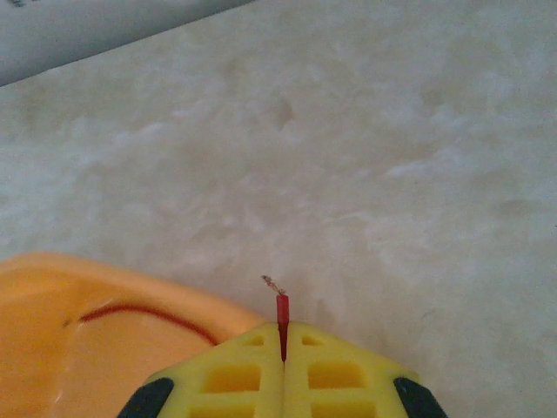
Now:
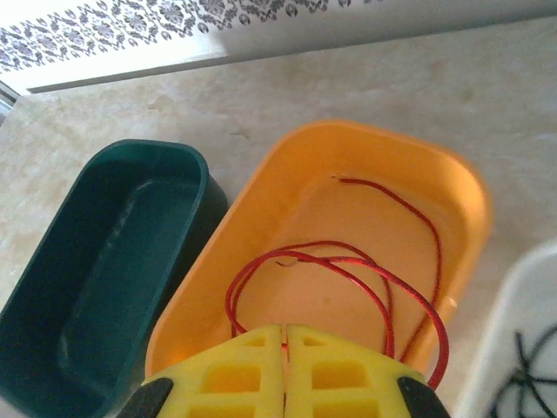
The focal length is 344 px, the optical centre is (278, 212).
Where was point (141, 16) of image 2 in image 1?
out of view
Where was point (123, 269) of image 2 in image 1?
out of view
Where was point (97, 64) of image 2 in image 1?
out of view
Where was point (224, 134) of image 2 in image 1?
out of view
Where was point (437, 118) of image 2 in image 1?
[247, 161]
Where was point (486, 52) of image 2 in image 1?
[298, 33]
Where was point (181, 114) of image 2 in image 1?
out of view
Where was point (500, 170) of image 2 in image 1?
[350, 240]
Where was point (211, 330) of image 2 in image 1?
out of view
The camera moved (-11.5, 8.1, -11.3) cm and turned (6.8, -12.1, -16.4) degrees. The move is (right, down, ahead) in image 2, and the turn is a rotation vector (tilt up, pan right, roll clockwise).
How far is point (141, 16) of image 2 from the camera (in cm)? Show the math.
In image 1: out of view, so can't triangulate
Depth ≈ 43.1 cm
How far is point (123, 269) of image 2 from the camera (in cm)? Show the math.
In image 1: out of view, so can't triangulate
Depth ≈ 36.2 cm
